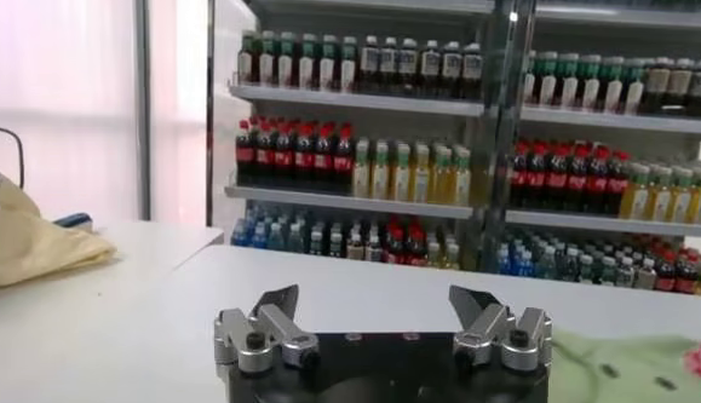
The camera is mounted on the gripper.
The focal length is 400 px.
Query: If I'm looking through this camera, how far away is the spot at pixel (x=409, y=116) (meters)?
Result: 1.66m
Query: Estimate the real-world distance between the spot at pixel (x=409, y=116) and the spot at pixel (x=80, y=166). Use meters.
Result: 1.64m
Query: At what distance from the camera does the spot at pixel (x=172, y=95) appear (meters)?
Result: 2.10m
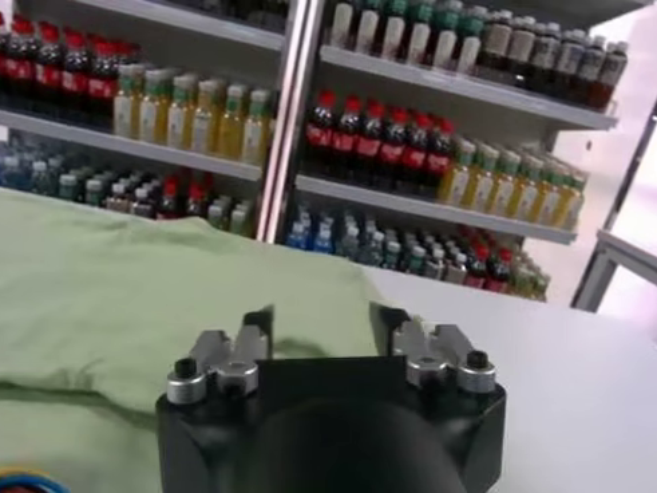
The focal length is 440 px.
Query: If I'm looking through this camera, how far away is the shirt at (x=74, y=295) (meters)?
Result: 0.33m
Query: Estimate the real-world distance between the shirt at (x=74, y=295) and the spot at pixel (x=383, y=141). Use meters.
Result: 1.08m
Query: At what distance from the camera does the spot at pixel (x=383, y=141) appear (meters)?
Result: 1.28m
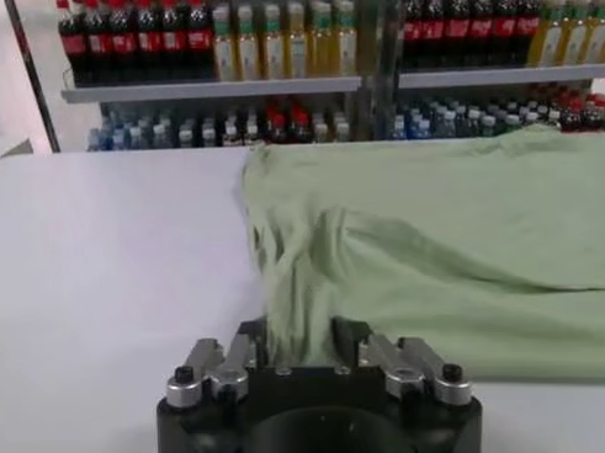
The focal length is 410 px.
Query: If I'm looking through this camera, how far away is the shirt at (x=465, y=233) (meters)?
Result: 0.34m
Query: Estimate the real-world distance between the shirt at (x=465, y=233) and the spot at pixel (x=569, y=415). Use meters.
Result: 0.17m
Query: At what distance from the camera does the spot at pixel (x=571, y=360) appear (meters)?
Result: 0.22m
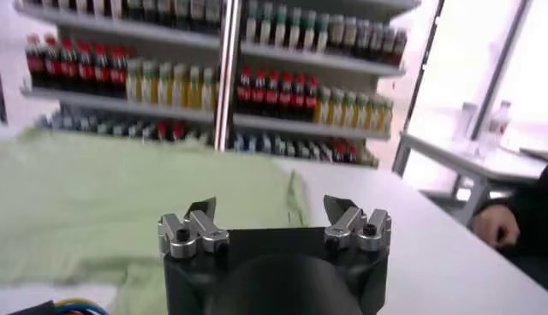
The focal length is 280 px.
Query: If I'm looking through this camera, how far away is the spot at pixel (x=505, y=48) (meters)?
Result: 2.06m
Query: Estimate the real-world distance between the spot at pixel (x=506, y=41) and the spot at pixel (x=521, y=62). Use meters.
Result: 0.21m
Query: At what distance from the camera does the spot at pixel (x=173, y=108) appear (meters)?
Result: 1.02m
